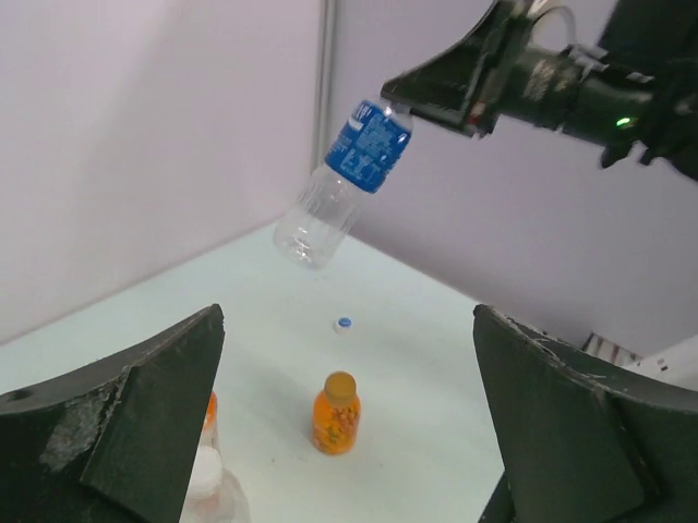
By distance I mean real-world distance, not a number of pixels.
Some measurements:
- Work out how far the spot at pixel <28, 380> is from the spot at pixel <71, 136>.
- They're about 36.4 cm apart.
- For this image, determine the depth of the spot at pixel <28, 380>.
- 61.9 cm.
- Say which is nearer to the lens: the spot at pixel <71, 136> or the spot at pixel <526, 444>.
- Should be the spot at pixel <526, 444>.
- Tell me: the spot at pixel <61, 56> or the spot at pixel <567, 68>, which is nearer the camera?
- The spot at pixel <567, 68>.
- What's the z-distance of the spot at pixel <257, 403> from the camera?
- Close to 63.3 cm.
